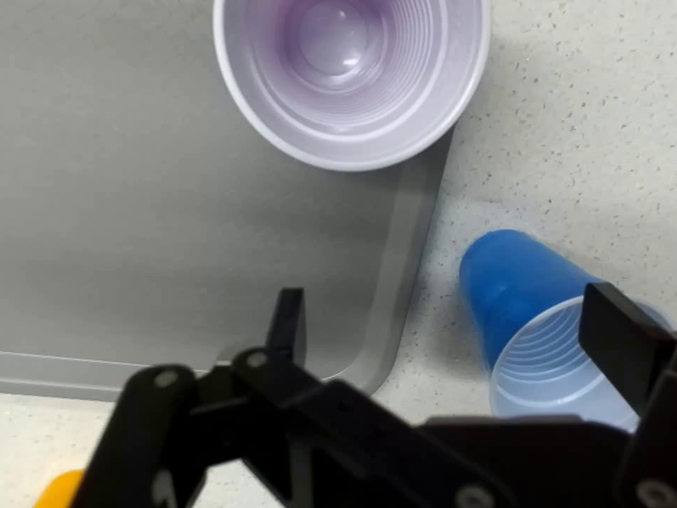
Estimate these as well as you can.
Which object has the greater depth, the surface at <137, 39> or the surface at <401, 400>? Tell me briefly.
The surface at <401, 400> lies farther out.
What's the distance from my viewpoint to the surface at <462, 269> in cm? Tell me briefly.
About 33.8 cm from the camera.
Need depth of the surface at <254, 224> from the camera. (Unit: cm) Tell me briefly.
About 31.8 cm.
